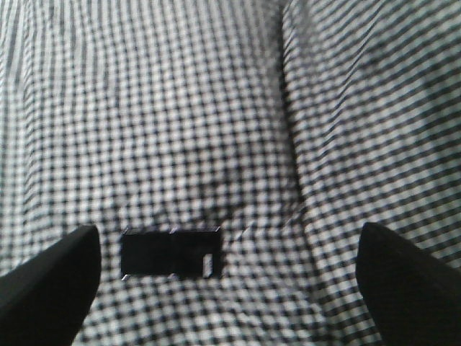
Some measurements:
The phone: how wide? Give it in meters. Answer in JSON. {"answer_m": 0.065}
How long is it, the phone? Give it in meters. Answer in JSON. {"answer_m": 0.164}
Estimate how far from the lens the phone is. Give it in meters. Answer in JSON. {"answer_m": 0.565}
